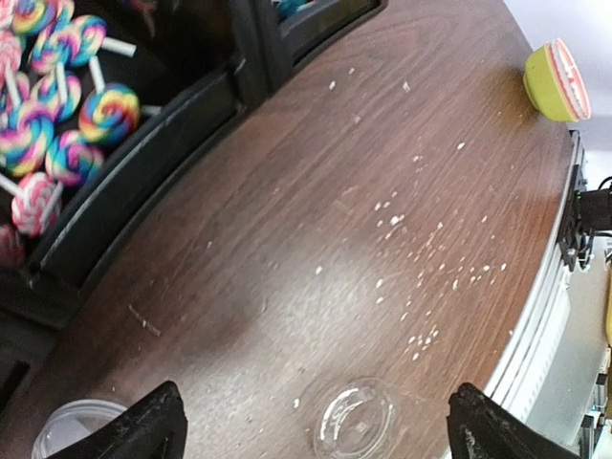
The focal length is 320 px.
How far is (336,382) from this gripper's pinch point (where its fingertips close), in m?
0.08

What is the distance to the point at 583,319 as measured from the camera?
40.8cm

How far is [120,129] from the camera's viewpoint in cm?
11.0

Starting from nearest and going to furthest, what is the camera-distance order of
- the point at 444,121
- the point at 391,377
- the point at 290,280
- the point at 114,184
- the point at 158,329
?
the point at 114,184, the point at 158,329, the point at 290,280, the point at 391,377, the point at 444,121

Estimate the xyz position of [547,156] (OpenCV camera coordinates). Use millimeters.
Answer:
(314, -111, 346)

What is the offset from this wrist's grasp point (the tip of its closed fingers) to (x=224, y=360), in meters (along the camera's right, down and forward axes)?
(-0.043, 0.004, 0.046)

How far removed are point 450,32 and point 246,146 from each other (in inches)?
9.98

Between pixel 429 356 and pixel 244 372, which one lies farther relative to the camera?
pixel 429 356

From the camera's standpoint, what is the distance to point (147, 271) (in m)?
0.13

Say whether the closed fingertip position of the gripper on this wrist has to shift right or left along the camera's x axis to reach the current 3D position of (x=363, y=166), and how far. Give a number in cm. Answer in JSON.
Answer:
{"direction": "right", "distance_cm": 2.8}

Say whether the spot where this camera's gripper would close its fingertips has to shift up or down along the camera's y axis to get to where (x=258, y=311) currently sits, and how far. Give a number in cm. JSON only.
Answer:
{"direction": "up", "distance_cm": 1.8}

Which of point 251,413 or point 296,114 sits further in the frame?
point 296,114

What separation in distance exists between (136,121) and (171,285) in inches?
2.82

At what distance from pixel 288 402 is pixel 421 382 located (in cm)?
10.1

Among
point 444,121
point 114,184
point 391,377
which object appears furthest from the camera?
point 444,121

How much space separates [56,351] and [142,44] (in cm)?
14.6

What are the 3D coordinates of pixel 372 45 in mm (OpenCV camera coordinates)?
(41, -137, 198)

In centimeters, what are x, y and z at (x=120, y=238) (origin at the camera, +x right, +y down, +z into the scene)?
(-6.4, 0.0, 9.3)

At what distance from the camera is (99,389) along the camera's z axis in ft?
0.36

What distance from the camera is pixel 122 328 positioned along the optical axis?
0.12 metres

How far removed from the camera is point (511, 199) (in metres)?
0.28

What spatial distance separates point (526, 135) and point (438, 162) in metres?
0.20

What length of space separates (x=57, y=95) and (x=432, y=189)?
226 millimetres

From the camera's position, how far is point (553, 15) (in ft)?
1.16

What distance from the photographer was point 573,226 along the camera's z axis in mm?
351

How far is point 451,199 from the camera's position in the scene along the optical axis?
22.4 centimetres

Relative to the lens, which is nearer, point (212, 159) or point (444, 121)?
point (212, 159)
